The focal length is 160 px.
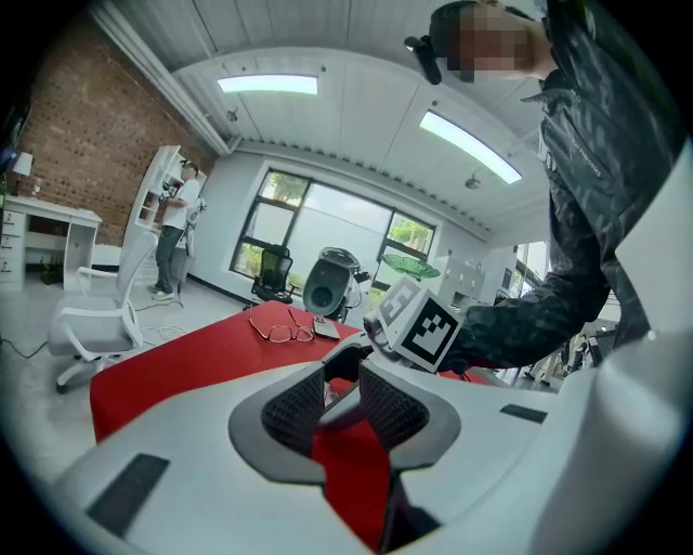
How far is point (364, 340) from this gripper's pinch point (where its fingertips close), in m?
0.136

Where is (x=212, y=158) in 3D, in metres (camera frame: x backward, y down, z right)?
(-2.339, -2.476, -2.711)

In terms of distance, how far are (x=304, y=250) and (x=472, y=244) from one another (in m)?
3.414

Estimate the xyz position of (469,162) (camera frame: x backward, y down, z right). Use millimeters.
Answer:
(-1571, -1551, 1638)

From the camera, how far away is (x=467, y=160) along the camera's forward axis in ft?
5.155

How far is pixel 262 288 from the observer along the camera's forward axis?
7.357 feet

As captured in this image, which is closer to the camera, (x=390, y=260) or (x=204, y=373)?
(x=204, y=373)

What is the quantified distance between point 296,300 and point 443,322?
274.7 centimetres

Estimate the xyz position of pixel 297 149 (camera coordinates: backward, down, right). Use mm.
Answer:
(-2486, -2408, -882)

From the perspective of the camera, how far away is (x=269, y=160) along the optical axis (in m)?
2.593

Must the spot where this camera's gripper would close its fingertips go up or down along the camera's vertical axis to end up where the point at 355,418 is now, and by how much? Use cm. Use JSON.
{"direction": "down", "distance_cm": 10.3}

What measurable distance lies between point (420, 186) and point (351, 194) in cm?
130.7

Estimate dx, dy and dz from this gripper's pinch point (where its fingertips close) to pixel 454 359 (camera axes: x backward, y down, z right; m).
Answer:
(-0.073, 0.054, 0.138)

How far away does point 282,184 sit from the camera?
2925 mm

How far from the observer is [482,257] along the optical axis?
2.876 m

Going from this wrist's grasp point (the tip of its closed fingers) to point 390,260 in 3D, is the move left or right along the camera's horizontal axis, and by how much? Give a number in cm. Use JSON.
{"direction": "right", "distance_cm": 11.5}

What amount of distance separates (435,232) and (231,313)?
3.870 metres

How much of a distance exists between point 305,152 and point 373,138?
4.353ft

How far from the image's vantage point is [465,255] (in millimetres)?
2856

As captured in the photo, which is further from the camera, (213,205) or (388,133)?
(213,205)

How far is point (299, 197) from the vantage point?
2.951 meters

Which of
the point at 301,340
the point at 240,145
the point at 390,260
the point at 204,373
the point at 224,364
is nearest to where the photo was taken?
the point at 204,373

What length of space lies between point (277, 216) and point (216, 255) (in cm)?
139.8

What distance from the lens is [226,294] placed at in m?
2.602

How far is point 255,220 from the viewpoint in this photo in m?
2.929

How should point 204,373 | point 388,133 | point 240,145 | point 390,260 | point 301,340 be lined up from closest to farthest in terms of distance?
point 204,373 < point 301,340 < point 390,260 < point 388,133 < point 240,145

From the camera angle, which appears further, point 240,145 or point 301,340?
point 240,145
